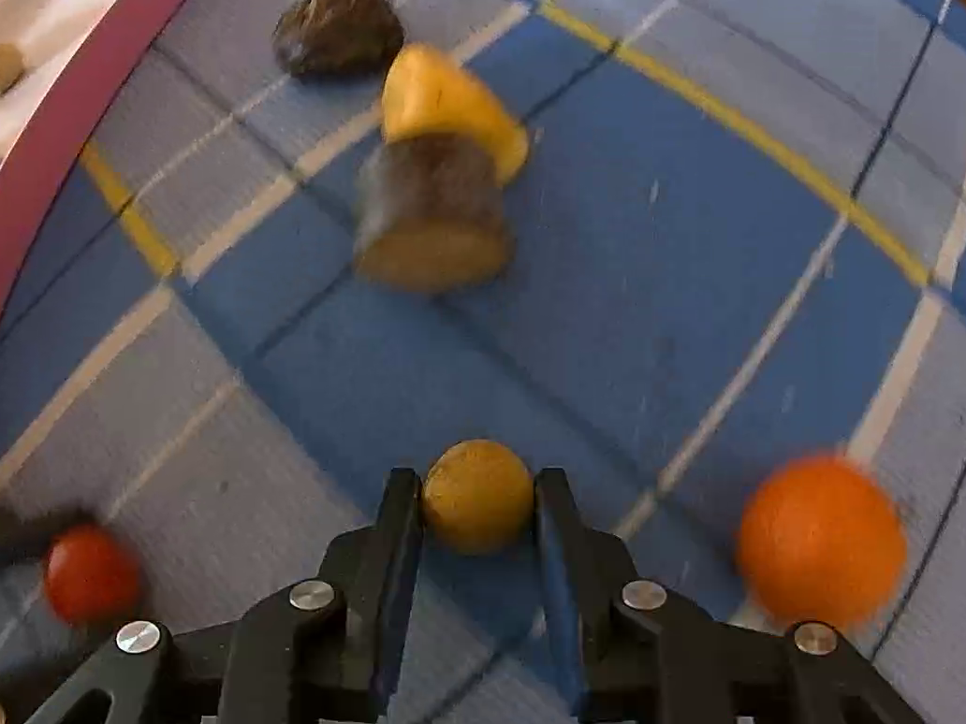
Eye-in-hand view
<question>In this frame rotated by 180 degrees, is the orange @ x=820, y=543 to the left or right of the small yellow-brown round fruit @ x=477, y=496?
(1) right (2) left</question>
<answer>(2)</answer>
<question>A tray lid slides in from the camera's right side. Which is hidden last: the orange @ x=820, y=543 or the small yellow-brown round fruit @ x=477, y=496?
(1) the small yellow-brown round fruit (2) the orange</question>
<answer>(1)</answer>
